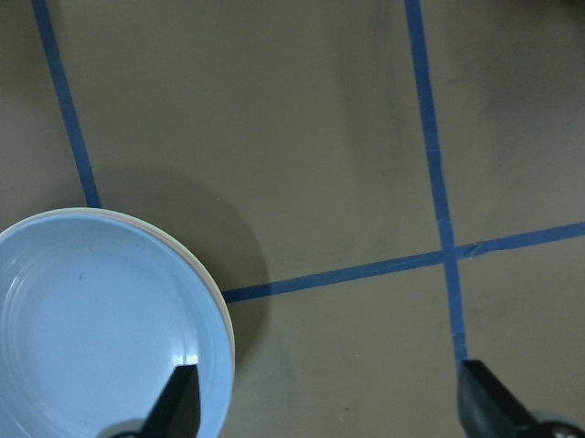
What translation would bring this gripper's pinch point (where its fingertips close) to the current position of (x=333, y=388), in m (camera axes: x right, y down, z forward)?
(0.018, 0.074, 0.169)

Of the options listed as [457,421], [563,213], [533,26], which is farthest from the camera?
[457,421]

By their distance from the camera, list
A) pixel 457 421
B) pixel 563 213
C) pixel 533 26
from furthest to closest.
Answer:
pixel 457 421, pixel 563 213, pixel 533 26

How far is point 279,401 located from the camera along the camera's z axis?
332 millimetres

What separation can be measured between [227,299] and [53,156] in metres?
0.16

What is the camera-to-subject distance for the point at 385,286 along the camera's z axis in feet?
1.03

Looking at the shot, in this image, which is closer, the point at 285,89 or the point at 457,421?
the point at 285,89

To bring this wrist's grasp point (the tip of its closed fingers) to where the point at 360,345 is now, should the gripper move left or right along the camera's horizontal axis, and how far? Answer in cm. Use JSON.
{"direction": "right", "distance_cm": 3.8}

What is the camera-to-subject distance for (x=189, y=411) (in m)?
0.13

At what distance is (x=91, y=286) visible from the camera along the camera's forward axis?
311mm

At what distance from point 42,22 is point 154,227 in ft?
0.52

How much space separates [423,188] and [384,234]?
0.04m

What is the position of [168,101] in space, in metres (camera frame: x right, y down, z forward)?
(-0.087, -0.081, 0.294)

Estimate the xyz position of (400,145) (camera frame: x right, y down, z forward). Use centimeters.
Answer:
(7.4, -5.1, 29.5)

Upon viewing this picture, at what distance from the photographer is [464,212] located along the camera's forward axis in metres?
0.30

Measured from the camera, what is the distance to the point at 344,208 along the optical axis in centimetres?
30.4

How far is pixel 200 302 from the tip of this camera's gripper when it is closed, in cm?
15.6

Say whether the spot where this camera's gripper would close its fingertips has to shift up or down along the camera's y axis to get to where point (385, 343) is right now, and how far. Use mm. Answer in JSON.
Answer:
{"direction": "down", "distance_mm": 37}

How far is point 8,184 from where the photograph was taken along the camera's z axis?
307 mm

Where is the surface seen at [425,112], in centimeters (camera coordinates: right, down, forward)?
(9.0, -7.3, 29.1)

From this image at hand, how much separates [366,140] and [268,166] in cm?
7.1

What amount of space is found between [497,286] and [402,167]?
11.4 cm

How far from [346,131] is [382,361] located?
17.5cm

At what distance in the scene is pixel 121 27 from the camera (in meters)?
0.29

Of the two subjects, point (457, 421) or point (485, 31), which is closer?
point (485, 31)

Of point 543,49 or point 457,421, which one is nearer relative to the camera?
point 543,49

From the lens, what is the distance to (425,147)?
29.5 cm
